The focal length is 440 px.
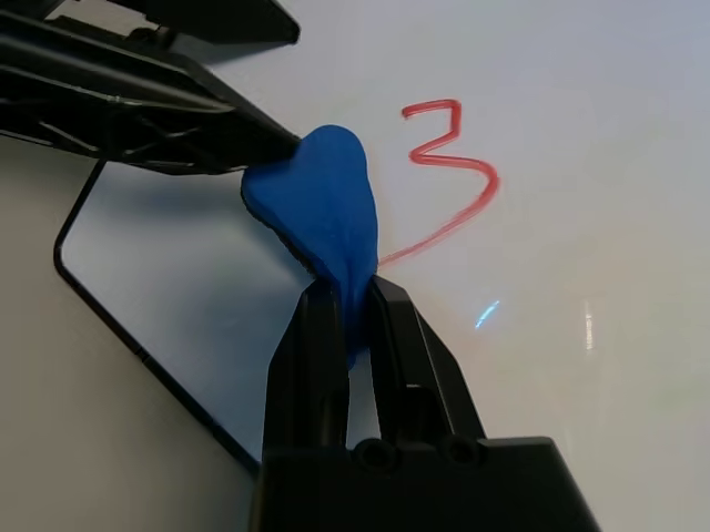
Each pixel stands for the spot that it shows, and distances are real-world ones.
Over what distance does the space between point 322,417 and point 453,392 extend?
0.085 feet

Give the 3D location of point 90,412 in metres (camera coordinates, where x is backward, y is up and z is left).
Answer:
(-0.178, -0.061, 0.106)

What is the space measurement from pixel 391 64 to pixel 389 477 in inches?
6.53

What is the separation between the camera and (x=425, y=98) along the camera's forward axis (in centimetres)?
17.7

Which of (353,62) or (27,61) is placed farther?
(353,62)

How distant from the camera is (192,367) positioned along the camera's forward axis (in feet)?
0.568

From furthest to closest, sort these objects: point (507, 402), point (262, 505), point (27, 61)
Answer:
point (507, 402) → point (27, 61) → point (262, 505)

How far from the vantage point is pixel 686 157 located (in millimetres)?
157

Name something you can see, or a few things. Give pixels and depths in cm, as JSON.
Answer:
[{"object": "blue eraser", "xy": [321, 211], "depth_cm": 12.8}]

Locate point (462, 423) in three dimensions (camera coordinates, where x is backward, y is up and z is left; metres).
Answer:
(-0.079, -0.029, -0.020)

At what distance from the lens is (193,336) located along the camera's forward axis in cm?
17.6

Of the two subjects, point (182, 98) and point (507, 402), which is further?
point (507, 402)

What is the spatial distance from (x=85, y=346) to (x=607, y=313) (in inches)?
8.08

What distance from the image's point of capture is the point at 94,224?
19.3 cm

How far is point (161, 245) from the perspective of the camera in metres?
0.186

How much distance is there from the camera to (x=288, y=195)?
0.411ft

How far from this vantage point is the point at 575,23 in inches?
6.83

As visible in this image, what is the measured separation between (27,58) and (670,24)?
0.212 m
